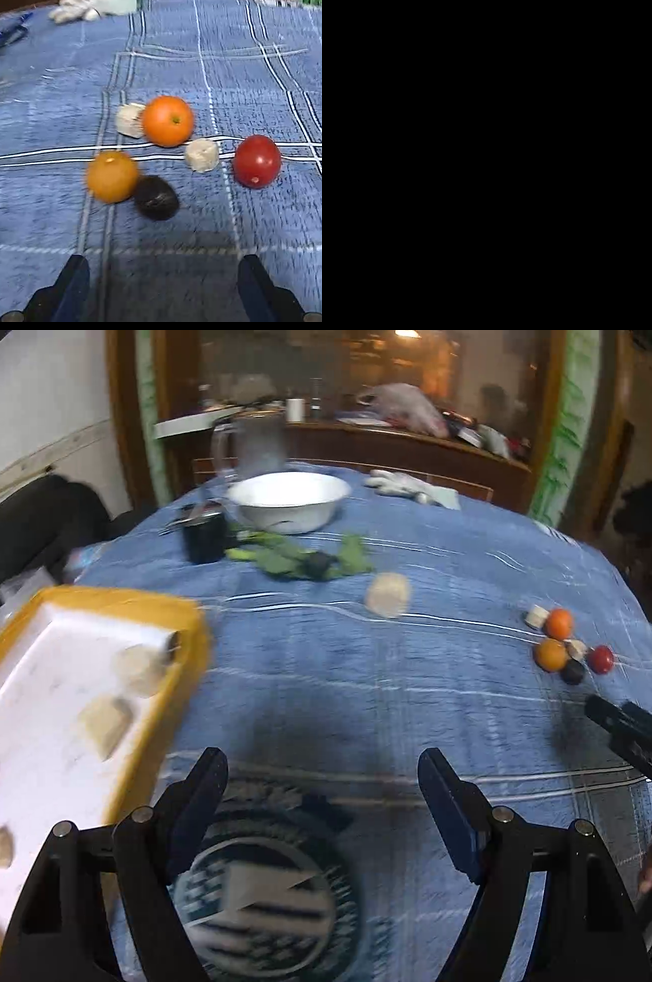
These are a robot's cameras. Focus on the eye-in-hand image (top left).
The distance between the lens and the dark fruit at <156, 198> is one hundred sixty-three millimetres.
The estimated width of the red tomato at <256, 162> is twenty-nine millimetres.
The distance between the lens and the red tomato at <256, 162> is one hundred sixty-five millimetres.
